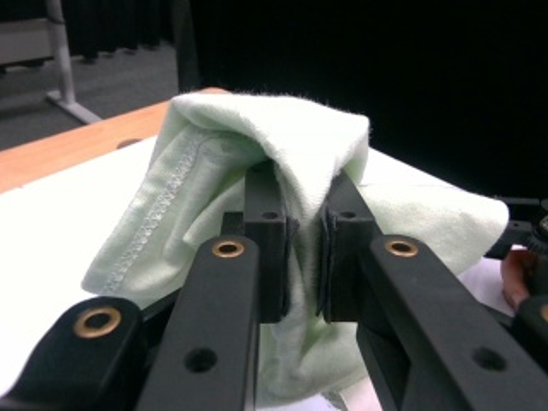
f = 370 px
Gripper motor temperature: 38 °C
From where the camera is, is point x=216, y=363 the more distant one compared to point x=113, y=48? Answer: no
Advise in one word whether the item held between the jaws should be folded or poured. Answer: Folded
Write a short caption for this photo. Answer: Robot gripper holding a pale green cloth
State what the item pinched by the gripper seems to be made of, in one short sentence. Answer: It seems to be made of soft fabric.
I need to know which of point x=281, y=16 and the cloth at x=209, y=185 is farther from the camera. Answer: point x=281, y=16
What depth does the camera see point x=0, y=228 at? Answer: 31.4 cm
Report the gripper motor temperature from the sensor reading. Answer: 38 °C
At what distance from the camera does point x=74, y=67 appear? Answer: 212.9 cm
